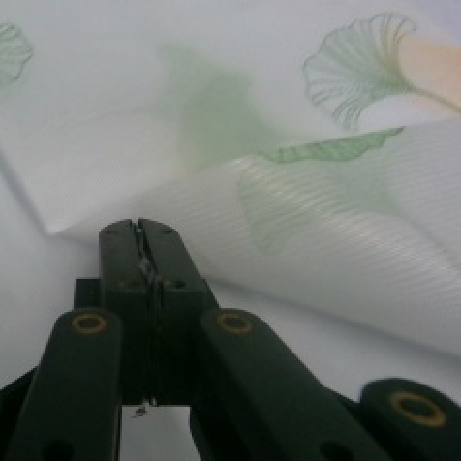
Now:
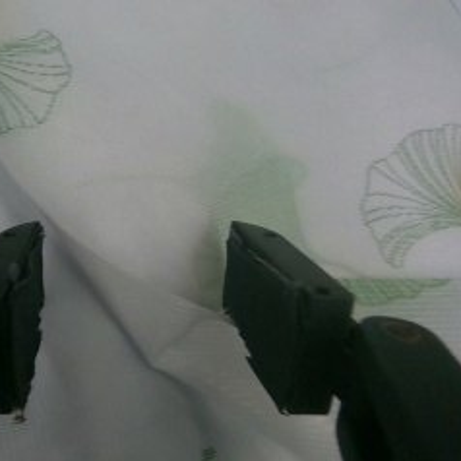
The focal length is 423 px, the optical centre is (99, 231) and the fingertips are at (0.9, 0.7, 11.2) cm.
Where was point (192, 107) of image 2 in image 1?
[142, 53]
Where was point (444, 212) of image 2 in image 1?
[377, 85]
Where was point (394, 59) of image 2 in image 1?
out of view
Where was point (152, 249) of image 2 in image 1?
[136, 165]
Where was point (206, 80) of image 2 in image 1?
[148, 31]
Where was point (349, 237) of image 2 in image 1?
[305, 117]
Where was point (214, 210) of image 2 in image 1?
[181, 124]
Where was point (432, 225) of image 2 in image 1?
[371, 96]
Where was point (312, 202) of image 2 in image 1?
[264, 99]
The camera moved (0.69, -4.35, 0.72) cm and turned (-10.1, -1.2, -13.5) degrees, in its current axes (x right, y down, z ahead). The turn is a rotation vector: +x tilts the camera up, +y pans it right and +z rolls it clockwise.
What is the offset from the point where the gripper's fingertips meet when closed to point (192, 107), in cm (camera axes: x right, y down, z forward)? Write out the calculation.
Same point in image 1: (142, 53)
Lens distortion: small
Without the rotation = (142, 53) rotated by (10.1, 1.2, 13.5) degrees = (209, -25)
Parallax in y = -25 - 107 = -132 px
Pixels from centre = -25 - 231 = -256 px
Depth = (focal length * move down - pixels from centre * move ahead) / parallax = (423 * (-4.35) - (-256) * 0.72) / (-132) = (-1840.05 - (-184.32)) / (-132) = -1655.73 / (-132) = 12.5 cm
Right of the camera = (x - centre x) * depth / focal length = (192 - 99) * 12.5 / 423 = 2.7 cm
Down from the camera = (y - centre y) * depth / focal length = (107 - 231) * 12.5 / 423 = -3.7 cm
Offset = (right, down, depth) - fingertips = (2.7, -3.7, 12.5) - (0.9, 0.7, 11.2) = (1.8, -4.4, 1.3) cm
Between the fingers? no
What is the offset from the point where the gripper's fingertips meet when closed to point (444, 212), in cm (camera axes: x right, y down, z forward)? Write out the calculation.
Same point in image 1: (377, 85)
Lens distortion: small
Without the rotation = (377, 85) rotated by (10.1, 1.2, 13.5) degrees = (447, 72)
Parallax in y = 72 - 212 = -140 px
Pixels from centre = 72 - 231 = -159 px
Depth = (focal length * move down - pixels from centre * move ahead) / parallax = (423 * (-4.35) - (-159) * 0.72) / (-140) = (-1840.05 - (-114.48)) / (-140) = -1725.57 / (-140) = 12.3 cm
Right of the camera = (x - centre x) * depth / focal length = (444 - 99) * 12.3 / 423 = 10.0 cm
Down from the camera = (y - centre y) * depth / focal length = (212 - 231) * 12.3 / 423 = -0.6 cm
Offset = (right, down, depth) - fingertips = (10.0, -0.6, 12.3) - (0.9, 0.7, 11.2) = (9.1, -1.3, 1.1) cm
Between the fingers? no
